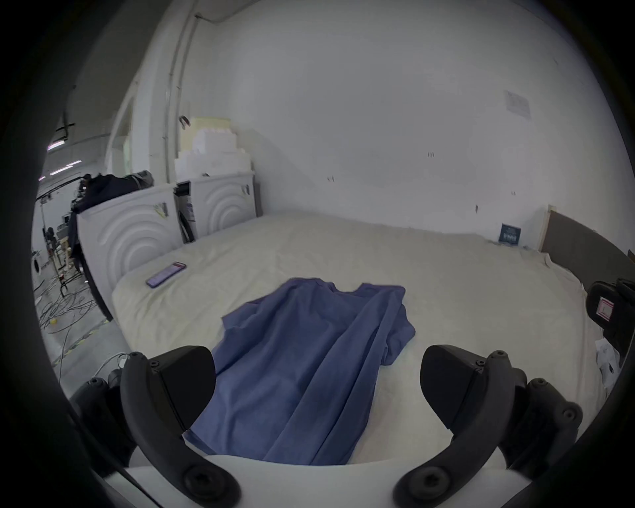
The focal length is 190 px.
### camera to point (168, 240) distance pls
It's 77.3 centimeters away.

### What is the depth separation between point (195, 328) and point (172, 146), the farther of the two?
Approximately 89.3 centimeters.

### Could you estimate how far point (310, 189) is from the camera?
130.2 centimeters from the camera.

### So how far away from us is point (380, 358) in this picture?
I'd estimate 25.9 centimeters.

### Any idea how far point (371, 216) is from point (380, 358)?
roughly 105.5 centimeters

